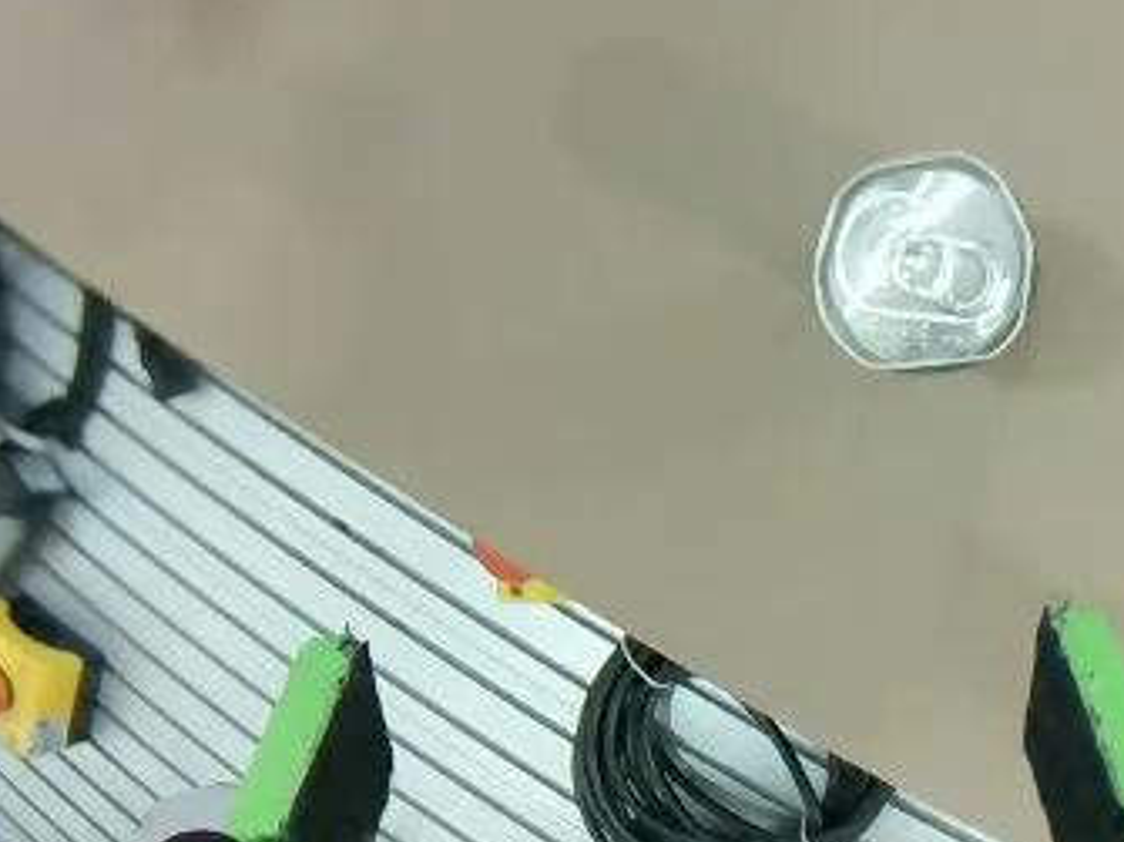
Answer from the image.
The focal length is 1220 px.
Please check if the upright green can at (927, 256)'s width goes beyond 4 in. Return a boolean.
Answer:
false
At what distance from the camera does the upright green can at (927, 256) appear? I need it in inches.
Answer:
It's 10.4 in away.
